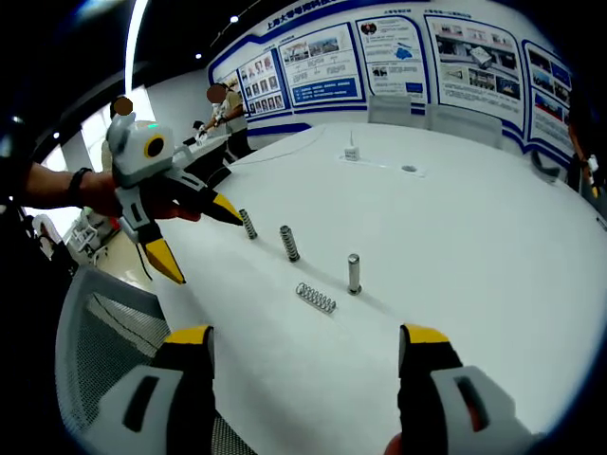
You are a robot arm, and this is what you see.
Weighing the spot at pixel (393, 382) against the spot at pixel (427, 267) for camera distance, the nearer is the spot at pixel (393, 382).
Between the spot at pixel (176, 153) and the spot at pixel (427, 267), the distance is 148 cm.
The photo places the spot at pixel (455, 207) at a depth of 31 cm.
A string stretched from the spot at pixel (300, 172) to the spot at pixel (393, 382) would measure 51 cm.
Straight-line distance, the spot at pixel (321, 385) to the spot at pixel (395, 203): 32 cm.
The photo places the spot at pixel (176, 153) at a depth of 108 cm.
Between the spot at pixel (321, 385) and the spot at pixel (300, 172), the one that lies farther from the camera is the spot at pixel (300, 172).
